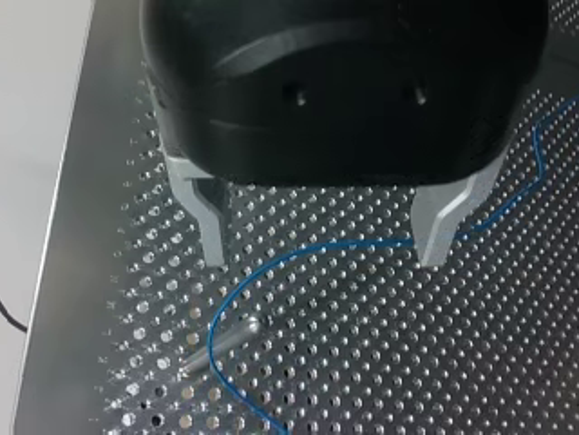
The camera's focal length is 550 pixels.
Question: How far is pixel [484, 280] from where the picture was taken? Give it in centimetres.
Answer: 55.3 cm

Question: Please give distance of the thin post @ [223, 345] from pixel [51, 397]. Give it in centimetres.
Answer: 14.6 cm

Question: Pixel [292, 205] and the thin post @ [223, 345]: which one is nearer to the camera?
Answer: the thin post @ [223, 345]

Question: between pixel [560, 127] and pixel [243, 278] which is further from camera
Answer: pixel [560, 127]

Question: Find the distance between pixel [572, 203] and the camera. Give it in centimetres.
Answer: 64.8 cm

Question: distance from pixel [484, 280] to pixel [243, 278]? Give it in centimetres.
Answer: 25.5 cm

